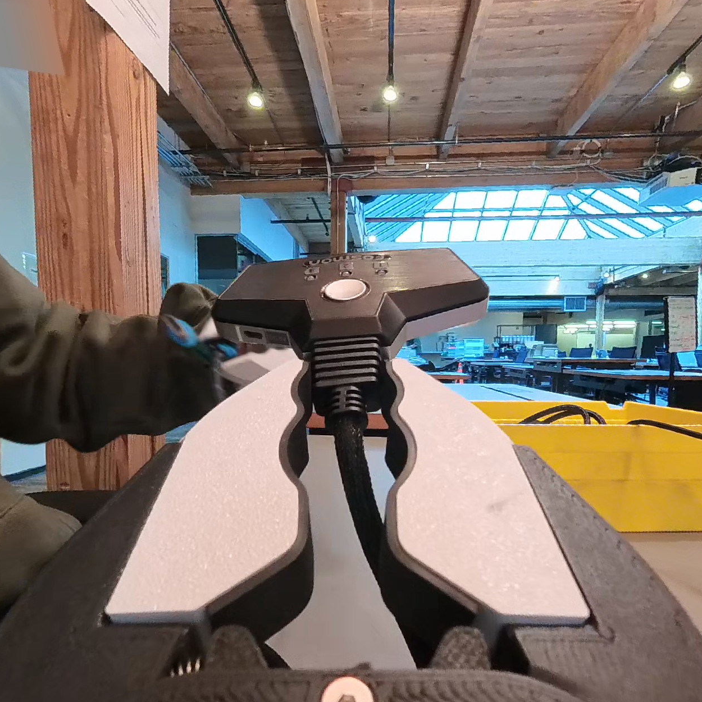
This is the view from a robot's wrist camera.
Prompt: Find the distance between the yellow bin seen at (625, 471) and the camera.
Response: Estimated at 39.5 cm.

Prompt: What's the distance to the wooden post seen at (89, 203) from the camera position?
Response: Depth: 89.5 cm.

Prompt: What's farther from the viewpoint: the spot at pixel (26, 121) or the black HDMI switch seen at (351, 290)?
Response: The spot at pixel (26, 121) is more distant.

